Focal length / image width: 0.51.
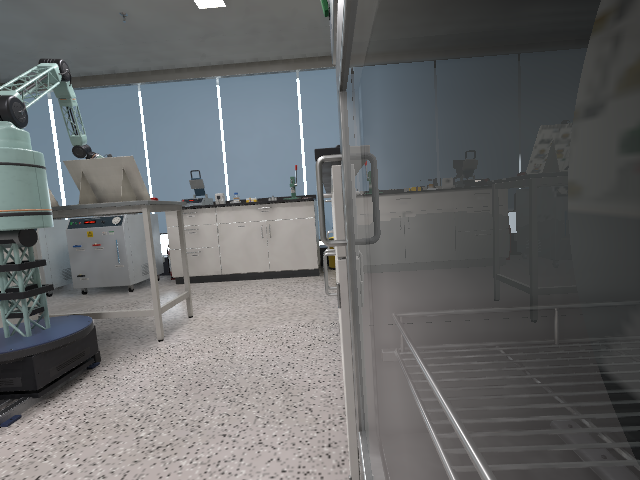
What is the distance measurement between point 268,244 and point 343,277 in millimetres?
2985

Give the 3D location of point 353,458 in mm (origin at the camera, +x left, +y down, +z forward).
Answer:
(-68, 441, 674)

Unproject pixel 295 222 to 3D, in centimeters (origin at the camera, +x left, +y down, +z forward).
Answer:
(25.9, -18.5, 353.1)

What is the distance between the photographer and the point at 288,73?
4.110 m

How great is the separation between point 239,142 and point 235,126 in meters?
0.202

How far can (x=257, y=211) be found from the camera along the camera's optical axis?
3.533 m

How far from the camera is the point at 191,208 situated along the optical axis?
11.722 ft

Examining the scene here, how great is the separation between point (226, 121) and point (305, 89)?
3.490 feet

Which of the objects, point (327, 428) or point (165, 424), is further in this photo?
point (165, 424)

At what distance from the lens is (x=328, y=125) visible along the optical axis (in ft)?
13.631

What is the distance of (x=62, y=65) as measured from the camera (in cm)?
192.0

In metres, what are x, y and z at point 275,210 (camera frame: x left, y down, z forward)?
(0.470, -0.312, 3.525)

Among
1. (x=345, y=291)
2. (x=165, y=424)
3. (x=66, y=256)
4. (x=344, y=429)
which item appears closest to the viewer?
(x=345, y=291)

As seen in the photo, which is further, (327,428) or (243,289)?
(243,289)

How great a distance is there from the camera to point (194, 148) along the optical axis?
423.7 cm

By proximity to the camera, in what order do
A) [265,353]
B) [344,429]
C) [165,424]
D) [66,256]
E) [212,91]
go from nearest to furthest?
[344,429] < [165,424] < [265,353] < [66,256] < [212,91]

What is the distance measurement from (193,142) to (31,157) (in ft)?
9.652

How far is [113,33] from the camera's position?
3.244 meters

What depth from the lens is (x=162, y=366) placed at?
1.681m

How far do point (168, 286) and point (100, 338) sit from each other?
1.511 metres

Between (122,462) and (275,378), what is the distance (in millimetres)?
618

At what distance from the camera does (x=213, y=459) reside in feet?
3.343
